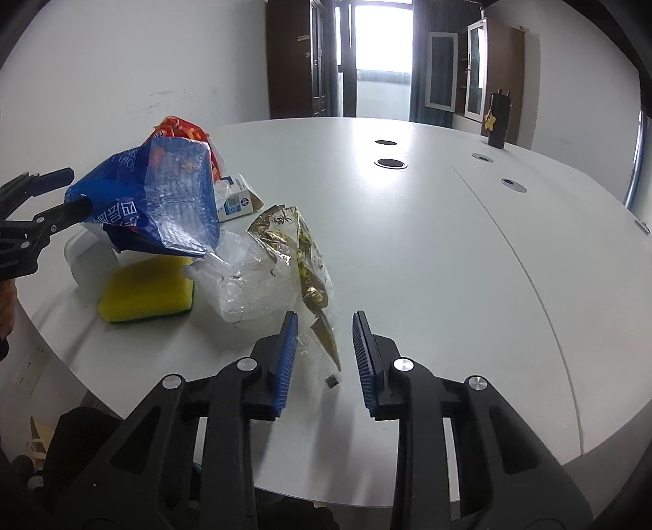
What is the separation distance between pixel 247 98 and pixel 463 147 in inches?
70.39

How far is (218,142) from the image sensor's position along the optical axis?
700mm

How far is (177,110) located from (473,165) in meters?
1.404

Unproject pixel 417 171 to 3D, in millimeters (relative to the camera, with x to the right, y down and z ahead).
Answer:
(170, -157, 417)

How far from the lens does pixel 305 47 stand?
5.440ft

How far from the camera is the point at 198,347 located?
15.4cm

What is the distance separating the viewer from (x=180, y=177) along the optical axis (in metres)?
0.159

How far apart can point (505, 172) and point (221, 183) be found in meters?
0.606

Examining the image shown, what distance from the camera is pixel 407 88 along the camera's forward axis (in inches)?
100.30

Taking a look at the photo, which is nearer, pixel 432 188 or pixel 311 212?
pixel 311 212

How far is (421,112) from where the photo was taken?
2560 millimetres

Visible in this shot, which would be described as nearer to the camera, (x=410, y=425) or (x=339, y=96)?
(x=410, y=425)

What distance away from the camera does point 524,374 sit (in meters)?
0.121

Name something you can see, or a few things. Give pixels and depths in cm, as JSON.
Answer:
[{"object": "small printed carton", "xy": [236, 200], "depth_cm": 27.9}, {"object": "gold wrapper", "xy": [304, 249], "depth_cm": 15.2}, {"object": "yellow sponge", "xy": [147, 290], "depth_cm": 16.0}, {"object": "white table", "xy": [448, 253], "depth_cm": 23.1}]

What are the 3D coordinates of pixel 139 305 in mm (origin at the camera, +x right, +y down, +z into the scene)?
(-147, 38, 155)

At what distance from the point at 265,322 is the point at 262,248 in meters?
0.058

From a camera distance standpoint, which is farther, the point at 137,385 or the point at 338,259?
the point at 338,259

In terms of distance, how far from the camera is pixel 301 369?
0.471 feet
